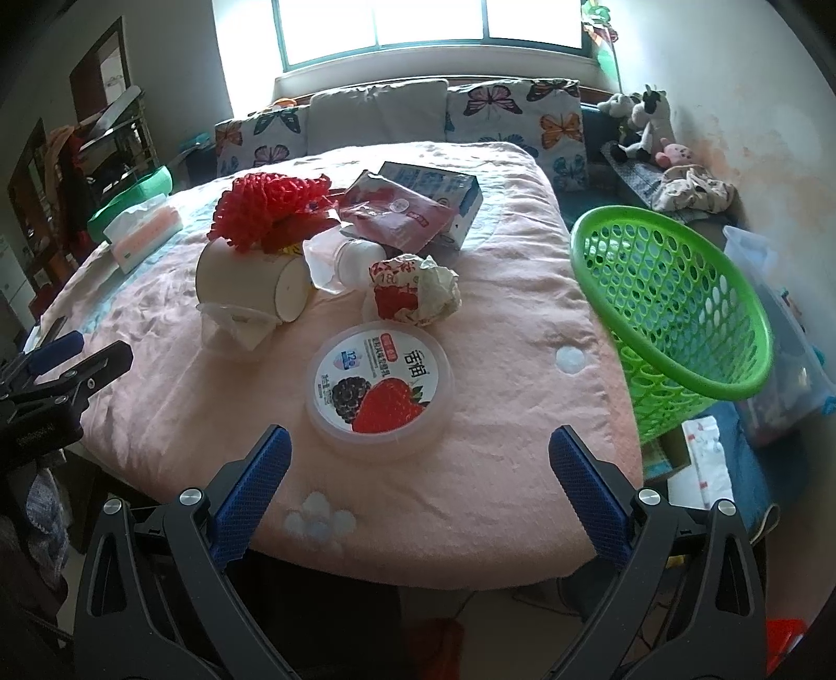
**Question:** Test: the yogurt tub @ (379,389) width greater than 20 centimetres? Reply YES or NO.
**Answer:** NO.

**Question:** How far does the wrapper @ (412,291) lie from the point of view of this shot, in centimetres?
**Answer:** 20.1 centimetres.

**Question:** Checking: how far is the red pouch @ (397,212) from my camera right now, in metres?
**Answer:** 0.258 metres.

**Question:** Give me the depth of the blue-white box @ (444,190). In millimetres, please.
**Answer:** 271 millimetres.

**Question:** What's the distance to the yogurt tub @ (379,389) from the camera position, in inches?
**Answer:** 7.0 inches.

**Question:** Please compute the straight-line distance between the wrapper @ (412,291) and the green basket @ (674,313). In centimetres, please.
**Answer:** 40.3 centimetres.

